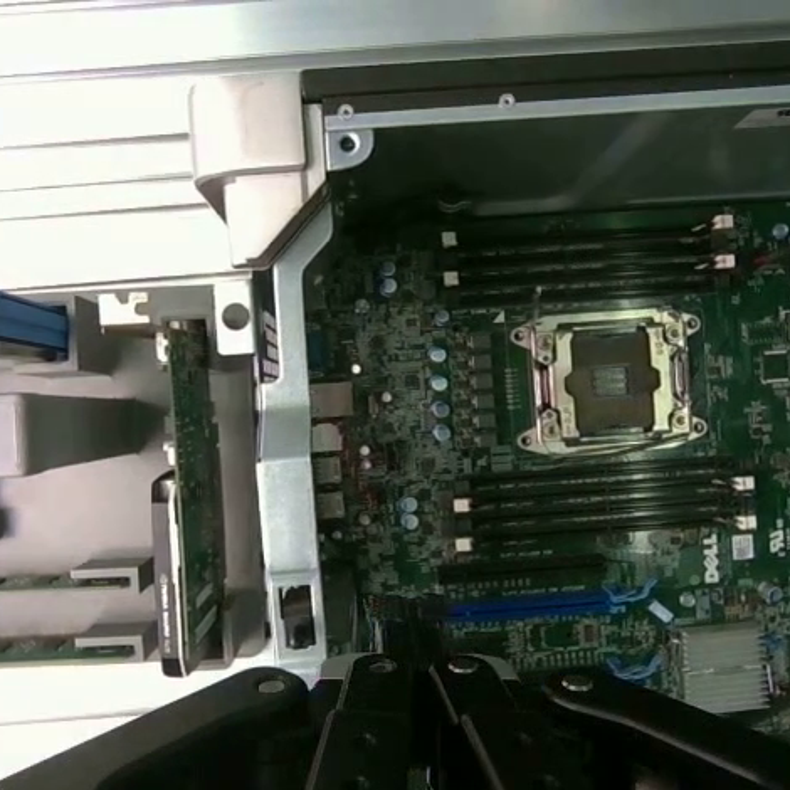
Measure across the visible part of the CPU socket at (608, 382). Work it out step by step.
Physical size ≈ 8.3 cm
Edge pixels: (533, 387), (687, 377)
Size in the image = √((687 - 533)² + (387 - 377)²) = 154 px
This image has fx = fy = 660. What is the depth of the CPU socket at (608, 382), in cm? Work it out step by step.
Depth = focal length × physical size / size in the image = 660 × 8.3 / 154 = 35.6 cm
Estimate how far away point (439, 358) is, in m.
0.343
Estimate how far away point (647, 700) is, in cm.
9.7
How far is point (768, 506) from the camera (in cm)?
35.4
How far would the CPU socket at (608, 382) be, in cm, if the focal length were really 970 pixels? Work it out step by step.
Depth = focal length × physical size / size in the image = 970 × 8.3 / 154 = 52.3 cm
